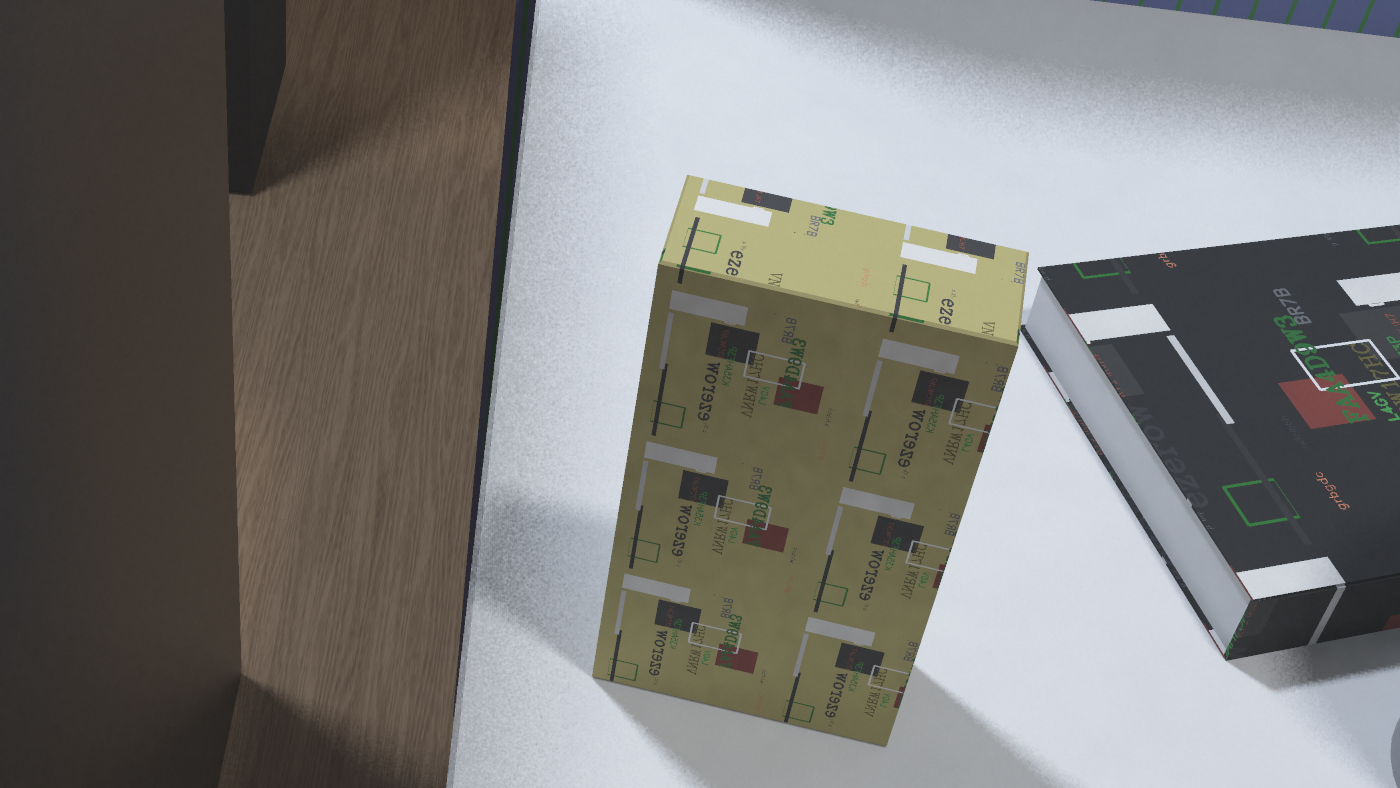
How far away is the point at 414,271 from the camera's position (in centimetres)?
169.0

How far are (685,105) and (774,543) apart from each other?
1.085ft

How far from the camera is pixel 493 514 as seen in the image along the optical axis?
696 millimetres

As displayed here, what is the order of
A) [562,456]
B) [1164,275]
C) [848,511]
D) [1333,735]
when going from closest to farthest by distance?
[848,511] < [1333,735] < [562,456] < [1164,275]

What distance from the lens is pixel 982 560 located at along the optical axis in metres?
0.712

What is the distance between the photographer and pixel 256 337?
160.9cm

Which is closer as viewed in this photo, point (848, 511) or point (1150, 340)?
point (848, 511)

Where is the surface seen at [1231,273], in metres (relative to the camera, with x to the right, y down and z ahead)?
(0.205, -0.047, 0.797)

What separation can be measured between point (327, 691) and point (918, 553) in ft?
2.823

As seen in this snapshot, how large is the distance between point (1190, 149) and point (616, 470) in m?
0.337

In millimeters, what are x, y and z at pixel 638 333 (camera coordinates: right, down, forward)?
(-23, -23, 771)

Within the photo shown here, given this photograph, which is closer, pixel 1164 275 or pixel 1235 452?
pixel 1235 452

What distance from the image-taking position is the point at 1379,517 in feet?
2.327

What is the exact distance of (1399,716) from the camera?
0.686 meters

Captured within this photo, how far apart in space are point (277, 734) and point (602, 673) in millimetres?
749

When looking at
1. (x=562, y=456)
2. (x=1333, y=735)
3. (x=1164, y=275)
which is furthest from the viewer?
(x=1164, y=275)

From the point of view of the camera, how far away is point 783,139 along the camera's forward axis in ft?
2.861

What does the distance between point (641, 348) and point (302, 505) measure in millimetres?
778

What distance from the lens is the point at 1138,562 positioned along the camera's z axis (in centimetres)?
72.1

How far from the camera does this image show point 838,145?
874 millimetres

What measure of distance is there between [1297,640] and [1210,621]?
0.029m

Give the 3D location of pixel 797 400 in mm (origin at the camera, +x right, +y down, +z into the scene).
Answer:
(26, 2, 556)
